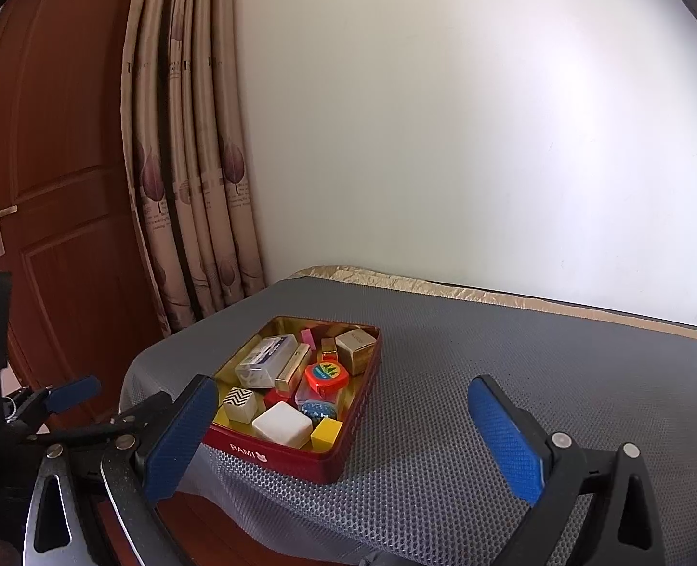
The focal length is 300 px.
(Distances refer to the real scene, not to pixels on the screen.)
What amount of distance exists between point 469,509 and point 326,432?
0.527 ft

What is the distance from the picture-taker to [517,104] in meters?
0.47

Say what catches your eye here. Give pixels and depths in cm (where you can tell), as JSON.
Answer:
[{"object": "leaf-print curtain", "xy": [186, 157], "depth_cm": 76.4}, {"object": "brown door", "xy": [56, 181]}, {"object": "white wall", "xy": [465, 133], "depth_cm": 56.3}]

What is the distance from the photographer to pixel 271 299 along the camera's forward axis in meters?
0.68

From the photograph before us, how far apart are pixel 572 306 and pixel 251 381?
0.65 m

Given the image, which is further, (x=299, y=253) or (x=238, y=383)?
(x=299, y=253)

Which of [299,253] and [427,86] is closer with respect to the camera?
[427,86]

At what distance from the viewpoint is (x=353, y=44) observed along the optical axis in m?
0.60

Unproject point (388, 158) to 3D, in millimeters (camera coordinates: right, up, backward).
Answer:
(98, 303, -681)

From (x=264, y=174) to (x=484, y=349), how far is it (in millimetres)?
822

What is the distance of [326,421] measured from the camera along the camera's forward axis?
0.932ft

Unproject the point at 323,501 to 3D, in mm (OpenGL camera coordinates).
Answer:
(-23, -204, -225)

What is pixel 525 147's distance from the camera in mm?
504

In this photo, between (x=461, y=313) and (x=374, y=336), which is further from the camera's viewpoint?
(x=461, y=313)

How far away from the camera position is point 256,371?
1.180ft

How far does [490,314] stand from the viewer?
1.749 ft

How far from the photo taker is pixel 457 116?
558 millimetres

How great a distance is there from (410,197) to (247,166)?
0.58m
